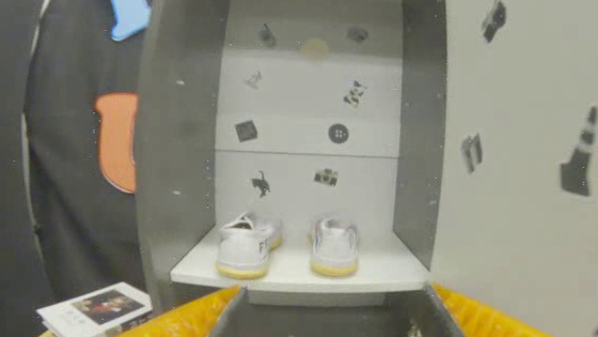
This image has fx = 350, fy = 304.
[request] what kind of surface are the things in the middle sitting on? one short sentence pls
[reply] they're on a white shelf inside a grey cabinet.
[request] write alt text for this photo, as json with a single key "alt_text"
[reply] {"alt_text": "a pair of white shoes with yellowish soles on a white shelf in a grey cabinet, seen from between orange gripper fingers"}
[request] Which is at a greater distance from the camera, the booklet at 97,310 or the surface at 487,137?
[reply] booklet at 97,310
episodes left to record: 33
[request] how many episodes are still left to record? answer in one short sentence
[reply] there are 33 episodes left to record.
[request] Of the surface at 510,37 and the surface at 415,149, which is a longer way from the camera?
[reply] surface at 415,149
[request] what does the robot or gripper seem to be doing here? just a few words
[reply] picking up or putting away shoes
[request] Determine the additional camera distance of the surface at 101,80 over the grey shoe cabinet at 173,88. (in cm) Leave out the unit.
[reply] 39.6
